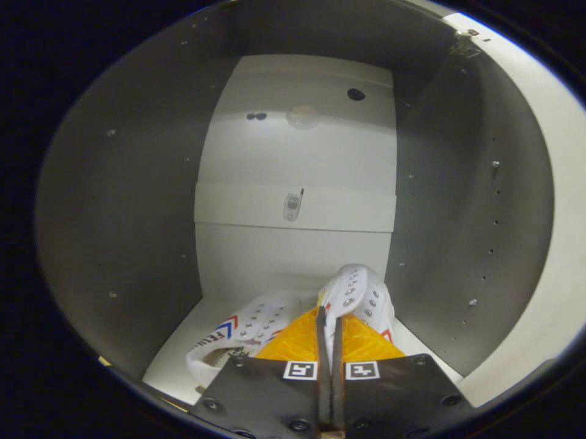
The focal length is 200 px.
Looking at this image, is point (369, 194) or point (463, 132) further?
point (369, 194)

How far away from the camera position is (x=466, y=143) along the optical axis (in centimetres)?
14.0

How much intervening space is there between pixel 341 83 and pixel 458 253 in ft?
1.282

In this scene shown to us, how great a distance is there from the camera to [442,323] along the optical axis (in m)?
0.151

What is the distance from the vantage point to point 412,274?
238mm

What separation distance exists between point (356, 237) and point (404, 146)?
201 mm

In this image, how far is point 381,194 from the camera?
1.013ft

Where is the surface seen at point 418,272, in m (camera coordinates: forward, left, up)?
(0.225, -0.168, -0.083)

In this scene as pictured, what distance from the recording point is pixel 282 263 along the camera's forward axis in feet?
1.038

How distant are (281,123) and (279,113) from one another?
0.024 metres

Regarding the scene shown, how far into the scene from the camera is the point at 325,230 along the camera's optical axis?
0.313 meters

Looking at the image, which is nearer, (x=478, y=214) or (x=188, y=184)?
(x=478, y=214)

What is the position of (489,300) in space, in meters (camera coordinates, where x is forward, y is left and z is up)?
(0.095, -0.168, -0.083)

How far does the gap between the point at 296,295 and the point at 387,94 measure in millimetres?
483

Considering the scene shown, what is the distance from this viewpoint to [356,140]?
30.5 cm

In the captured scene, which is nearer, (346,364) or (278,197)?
(346,364)

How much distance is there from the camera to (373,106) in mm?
302
